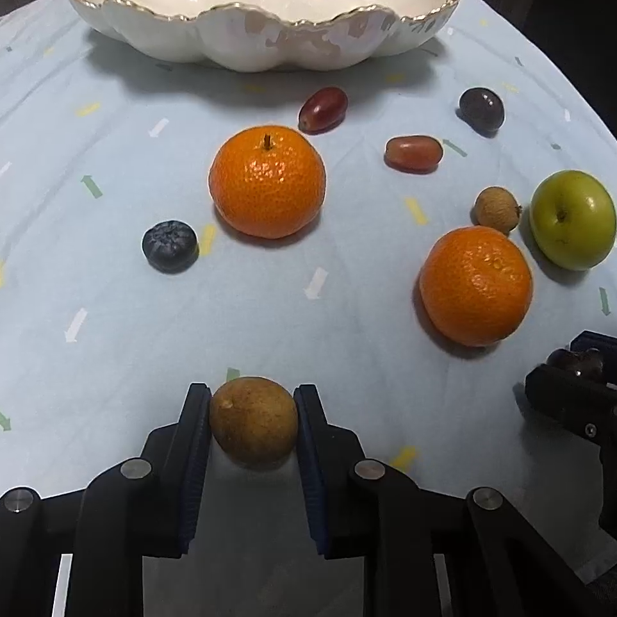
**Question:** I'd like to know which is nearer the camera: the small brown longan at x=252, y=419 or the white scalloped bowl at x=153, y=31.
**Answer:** The small brown longan, by the look of it.

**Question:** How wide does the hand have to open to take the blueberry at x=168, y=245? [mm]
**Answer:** That'd be about 22 mm.

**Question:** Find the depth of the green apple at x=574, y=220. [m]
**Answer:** Roughly 0.128 m.

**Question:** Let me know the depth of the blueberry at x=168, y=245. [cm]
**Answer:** The depth is 15.1 cm.

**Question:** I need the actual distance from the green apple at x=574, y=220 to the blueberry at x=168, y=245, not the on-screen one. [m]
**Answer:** It comes to 0.177 m.

